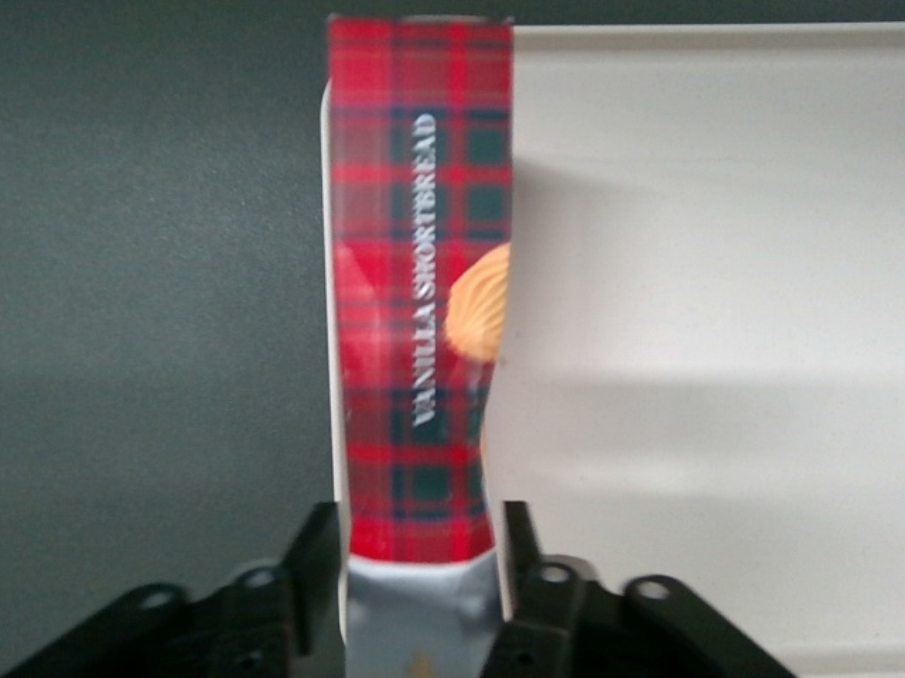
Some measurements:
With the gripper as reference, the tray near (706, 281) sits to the right.
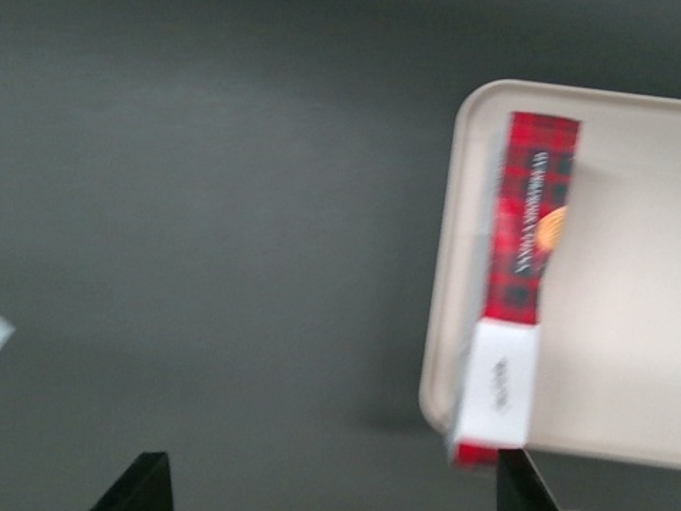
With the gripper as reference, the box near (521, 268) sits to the right.
